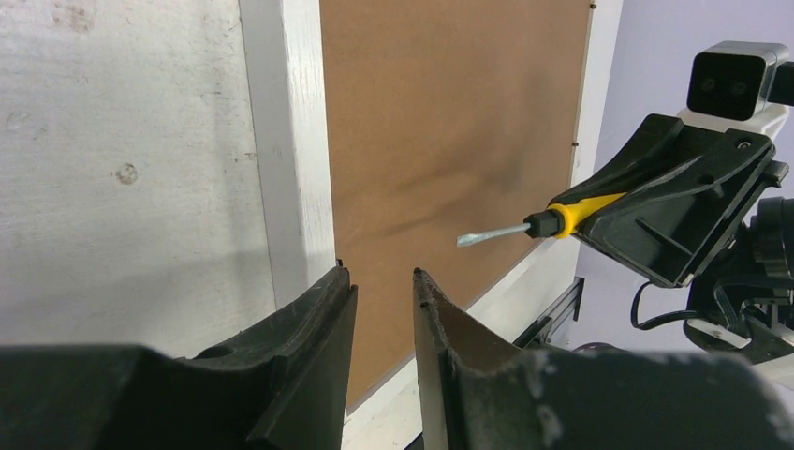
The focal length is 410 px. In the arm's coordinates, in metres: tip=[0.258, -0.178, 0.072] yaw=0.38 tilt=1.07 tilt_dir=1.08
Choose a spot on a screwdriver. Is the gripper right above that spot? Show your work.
Screwdriver: pixel (555, 222)
Spot straight below the gripper: (304, 252)
Gap right in the image ≈ 0.107 m
Gap up in the image ≈ 0.003 m
Image right, in the arm's axes = (cos(yaw), sin(yaw)) = (cos(0.38), sin(0.38)) = (0.929, 0.371)
Image up, in the arm's axes = (-sin(yaw), cos(yaw)) = (-0.371, 0.929)
Move = gap right * image right + gap up * image up = 0.107 * (0.929, 0.371) + 0.003 * (-0.371, 0.929) = (0.098, 0.042) m
Target = tip + move = (0.258, -0.178) + (0.098, 0.042) = (0.356, -0.136) m
Length of the move = sqrt(0.098^2 + 0.042^2) = 0.107 m
Lined up (within 0.02 m)? 0.107 >= 0.02, so no
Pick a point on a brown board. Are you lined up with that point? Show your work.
Brown board: pixel (453, 72)
Spot straight below the gripper: (304, 252)
Gap right in the image ≈ 0.123 m
Gap up in the image ≈ 0.080 m
Image right, in the arm's axes = (cos(yaw), sin(yaw)) = (cos(0.38), sin(0.38)) = (0.929, 0.371)
Image up, in the arm's axes = (-sin(yaw), cos(yaw)) = (-0.371, 0.929)
Move = gap right * image right + gap up * image up = 0.123 * (0.929, 0.371) + 0.080 * (-0.371, 0.929) = (0.085, 0.120) m
Target = tip + move = (0.258, -0.178) + (0.085, 0.120) = (0.343, -0.058) m
Length of the move = sqrt(0.085^2 + 0.120^2) = 0.147 m
Lined up (within 0.02 m)? 0.147 >= 0.02, so no
